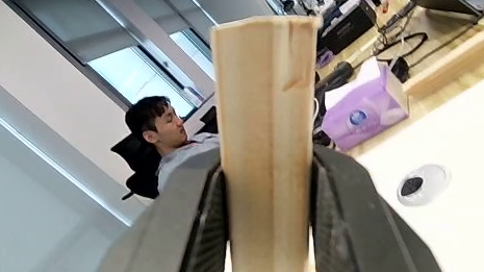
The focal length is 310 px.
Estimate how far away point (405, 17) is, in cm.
89.0
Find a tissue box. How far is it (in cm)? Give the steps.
Pixel: (368, 104)
Opposite edges: (345, 86), (381, 132)
Span in pixels = sqrt((381 - 345)^2 + (132 - 86)^2) = 58 px
Actual span: about 9.7 cm
Distance from the camera = focal length * actual span / span in pixels = 310 * 9.7 / 58 = 51.8 cm
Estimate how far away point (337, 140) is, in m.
0.521
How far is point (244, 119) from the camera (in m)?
0.079
